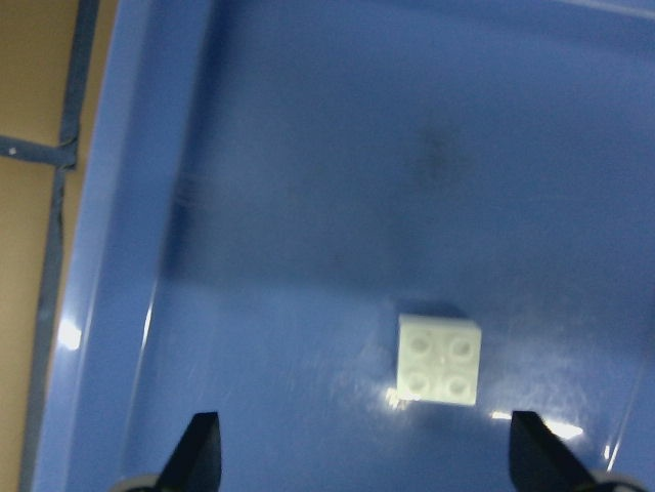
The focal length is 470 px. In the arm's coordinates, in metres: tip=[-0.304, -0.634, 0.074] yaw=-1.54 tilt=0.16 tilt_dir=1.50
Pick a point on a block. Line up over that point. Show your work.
Block: at (437, 347)
Going straight down, the gripper lands at: (379, 348)
Error right in the picture: about 0.027 m
Error up in the picture: about 0.007 m
Picture right, in the arm's axes = (cos(yaw), sin(yaw)) = (cos(-1.54), sin(-1.54)) = (0.031, -1.000)
Picture up, in the arm's axes = (-sin(yaw), cos(yaw)) = (1.000, 0.031)
Move = error right * picture right + error up * picture up = 0.027 * (0.031, -1.000) + 0.007 * (1.000, 0.031) = (0.008, -0.027) m
Target = tip + move = (-0.304, -0.634) + (0.008, -0.027) = (-0.296, -0.661) m
Distance to move = sqrt(0.008^2 + (-0.027)^2) = 0.028 m
Lined up before moving (within 0.02 m)? 0.028 >= 0.02, so no
